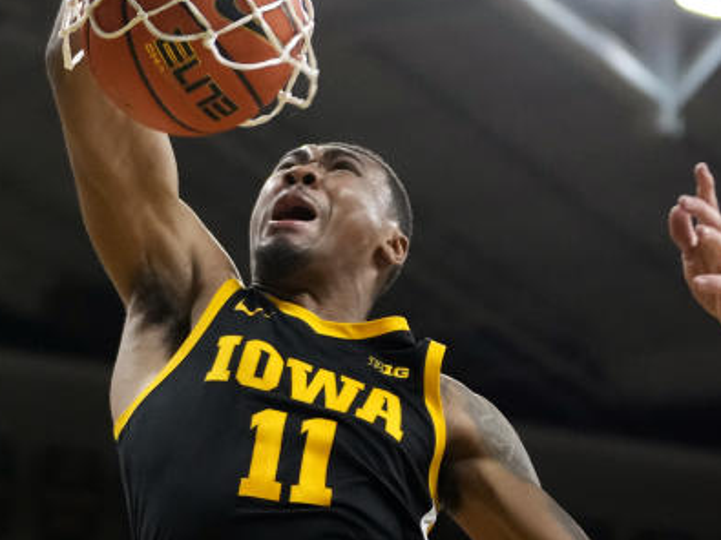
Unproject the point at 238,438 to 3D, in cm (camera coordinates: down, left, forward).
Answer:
(28, 20, 339)

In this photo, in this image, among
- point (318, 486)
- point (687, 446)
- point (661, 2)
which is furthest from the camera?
point (687, 446)

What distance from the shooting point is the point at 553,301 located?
522 inches

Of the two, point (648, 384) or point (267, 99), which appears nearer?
point (267, 99)

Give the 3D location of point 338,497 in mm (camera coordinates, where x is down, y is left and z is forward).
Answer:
(378, 36, 3381)

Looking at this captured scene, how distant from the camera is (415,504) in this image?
3.53 metres

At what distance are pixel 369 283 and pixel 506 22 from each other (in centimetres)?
739

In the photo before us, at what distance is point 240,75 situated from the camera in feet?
11.6

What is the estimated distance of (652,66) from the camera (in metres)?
11.0

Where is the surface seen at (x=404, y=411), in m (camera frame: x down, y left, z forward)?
(0.25, -0.08, 3.56)

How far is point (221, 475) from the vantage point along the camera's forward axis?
3.34 m

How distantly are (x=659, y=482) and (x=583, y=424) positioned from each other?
618 mm

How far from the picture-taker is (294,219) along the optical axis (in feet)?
12.4

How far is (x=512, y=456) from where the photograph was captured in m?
3.68

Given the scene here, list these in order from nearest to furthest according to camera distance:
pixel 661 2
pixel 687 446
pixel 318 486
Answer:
pixel 318 486 < pixel 661 2 < pixel 687 446

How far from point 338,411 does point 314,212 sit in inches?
18.9

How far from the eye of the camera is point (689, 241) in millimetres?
2959

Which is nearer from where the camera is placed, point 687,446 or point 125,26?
point 125,26

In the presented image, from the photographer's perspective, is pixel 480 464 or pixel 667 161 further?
pixel 667 161

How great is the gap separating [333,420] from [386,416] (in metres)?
0.11

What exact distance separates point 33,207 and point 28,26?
5.77 ft

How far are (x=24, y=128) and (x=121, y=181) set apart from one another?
884cm

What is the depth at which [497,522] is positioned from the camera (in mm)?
3660
